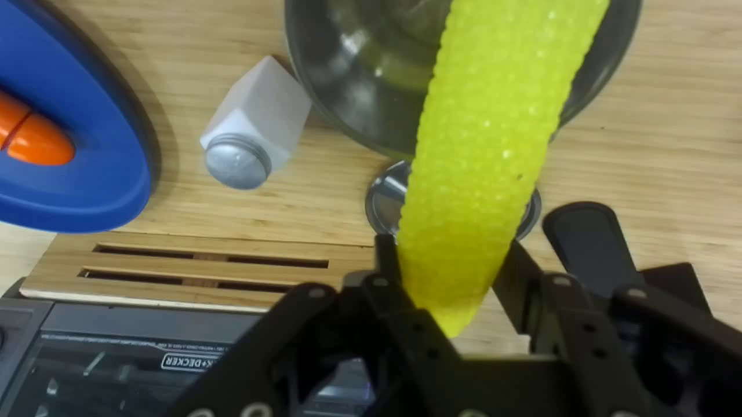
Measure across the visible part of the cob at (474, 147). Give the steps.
Physical span ≈ 4.1 cm
Edge pixels: (419, 125), (539, 173)
Span in pixels = √((539 - 419)² + (173 - 125)²) = 129 px
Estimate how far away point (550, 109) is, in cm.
12.3
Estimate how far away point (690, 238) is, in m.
0.31
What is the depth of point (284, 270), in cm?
35.9
